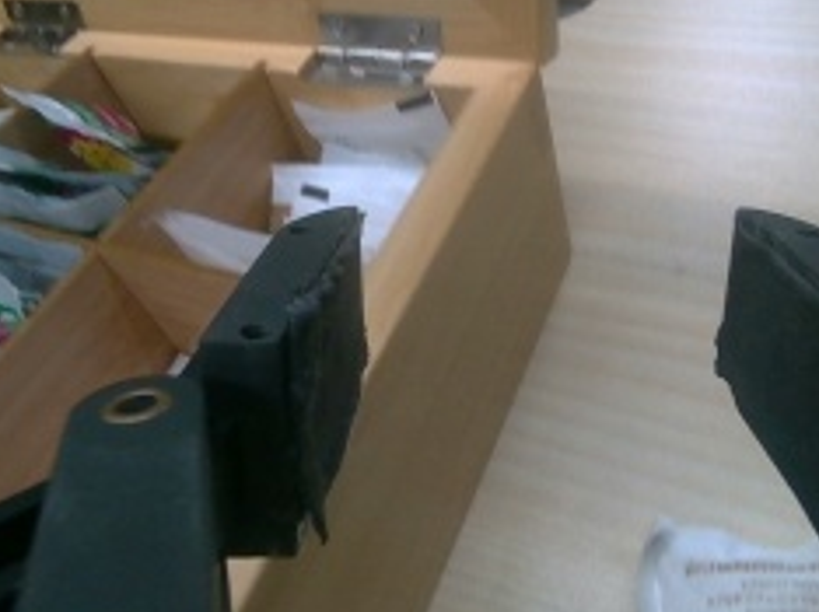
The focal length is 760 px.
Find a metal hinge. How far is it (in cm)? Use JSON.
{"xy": [379, 50], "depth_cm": 20.6}
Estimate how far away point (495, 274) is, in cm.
18.3
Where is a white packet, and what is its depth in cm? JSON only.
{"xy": [719, 585], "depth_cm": 15.7}
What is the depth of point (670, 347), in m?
0.211
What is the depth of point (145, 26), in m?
0.239
